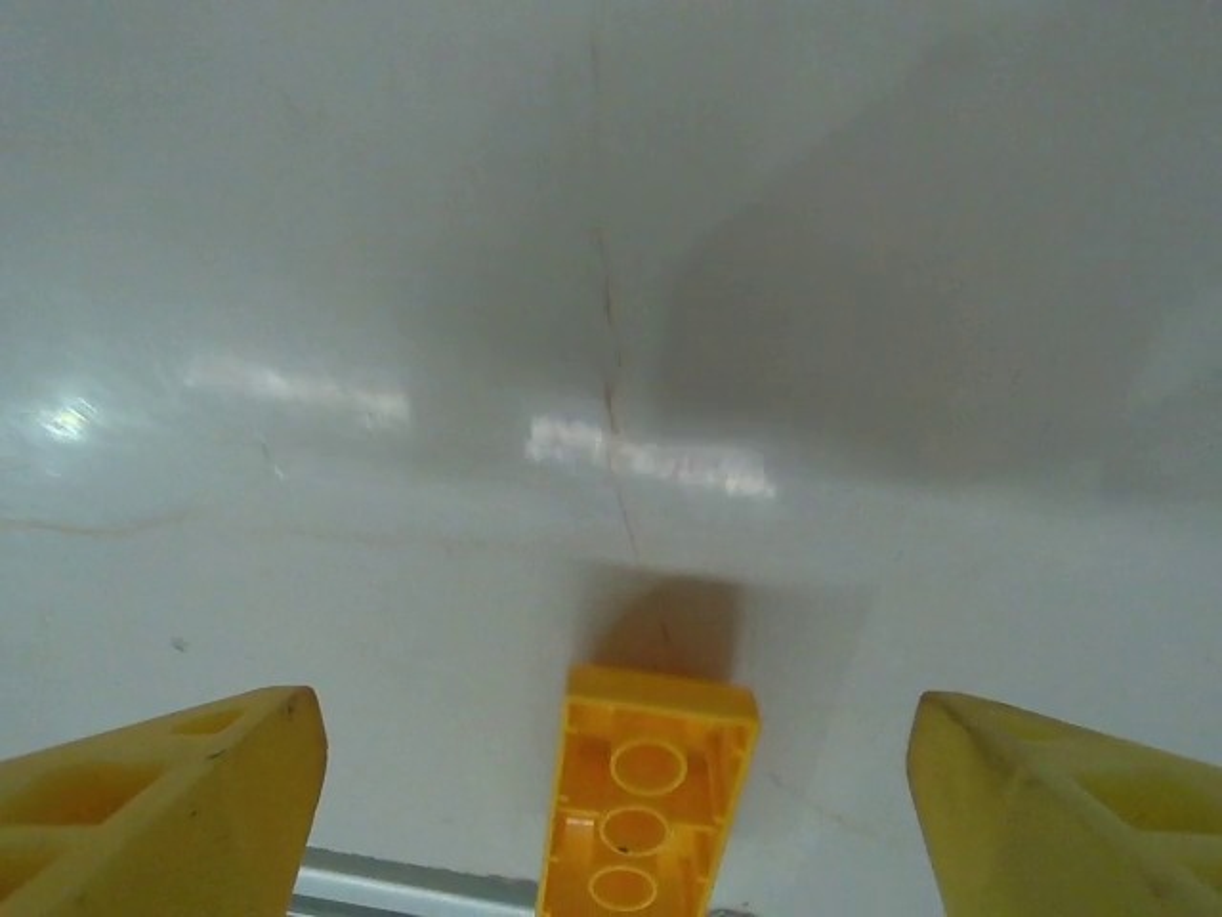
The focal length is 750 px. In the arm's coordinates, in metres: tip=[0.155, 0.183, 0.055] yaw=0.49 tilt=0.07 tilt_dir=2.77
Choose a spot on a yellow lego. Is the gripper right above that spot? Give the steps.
Yellow lego: pixel (655, 746)
Going straight down, the gripper lands at: (628, 553)
Error right in the picture ≈ 0.006 m
Error up in the picture ≈ -0.027 m
Picture right, in the arm's axes = (cos(yaw), sin(yaw)) = (cos(0.49), sin(0.49)) = (0.882, 0.471)
Picture up, in the arm's axes = (-sin(yaw), cos(yaw)) = (-0.471, 0.882)
Move = error right × picture right + error up × picture up = 0.006 × (0.882, 0.471) + (-0.027) × (-0.471, 0.882) = (0.018, -0.021) m
Target = tip + move = (0.155, 0.183) + (0.018, -0.021) = (0.173, 0.162) m
Length of the move = √(0.018² + (-0.021)²) = 0.028 m
Lined up (within 0.02 m)? 0.028 ≥ 0.02, so no
